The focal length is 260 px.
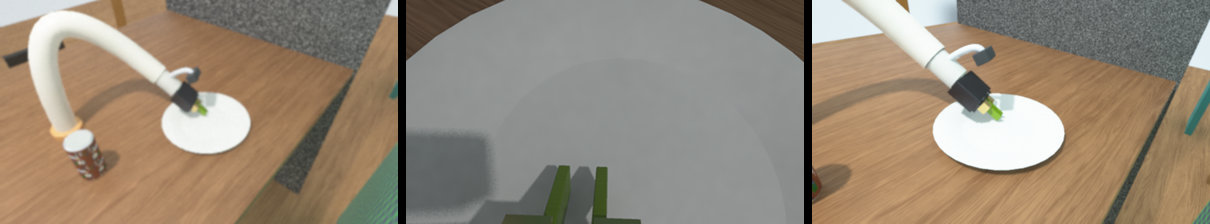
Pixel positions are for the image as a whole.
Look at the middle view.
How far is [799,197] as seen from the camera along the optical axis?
13.7 cm

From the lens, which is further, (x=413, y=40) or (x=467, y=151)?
(x=413, y=40)

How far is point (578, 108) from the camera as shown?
149 millimetres

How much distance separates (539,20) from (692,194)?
13.6cm

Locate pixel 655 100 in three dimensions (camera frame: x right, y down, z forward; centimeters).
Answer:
(3.0, -0.7, 15.8)

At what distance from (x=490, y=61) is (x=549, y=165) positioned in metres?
0.069

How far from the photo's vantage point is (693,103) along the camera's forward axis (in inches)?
6.31

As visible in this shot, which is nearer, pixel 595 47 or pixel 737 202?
pixel 737 202

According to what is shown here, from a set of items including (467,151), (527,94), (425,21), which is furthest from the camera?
(425,21)

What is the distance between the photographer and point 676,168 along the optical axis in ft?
0.456

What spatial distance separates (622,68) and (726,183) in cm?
8.9

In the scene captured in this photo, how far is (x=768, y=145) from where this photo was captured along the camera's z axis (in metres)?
0.151

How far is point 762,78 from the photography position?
0.167 metres

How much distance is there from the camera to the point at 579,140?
0.459ft

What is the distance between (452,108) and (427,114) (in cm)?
1.1

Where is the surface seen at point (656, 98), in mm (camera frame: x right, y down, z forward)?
(31, -8, 159)

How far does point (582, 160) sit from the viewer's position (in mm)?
135

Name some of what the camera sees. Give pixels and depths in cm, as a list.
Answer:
- plate (610, 102): 15.4 cm
